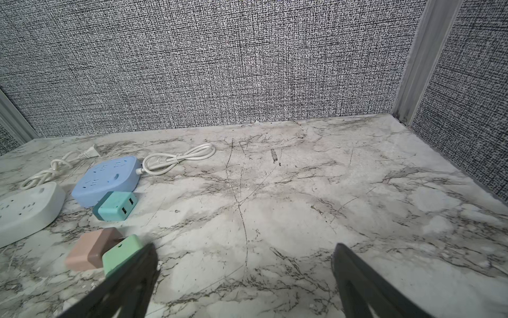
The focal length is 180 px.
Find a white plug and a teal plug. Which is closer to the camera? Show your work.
White plug: at (46, 198), depth ≈ 30.5 cm
Teal plug: at (115, 206), depth ≈ 27.6 cm
Comparison: 27.6 < 30.5
Closer to the camera: teal plug
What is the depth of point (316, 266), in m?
0.200
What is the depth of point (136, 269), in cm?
7.6
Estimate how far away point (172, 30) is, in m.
0.444
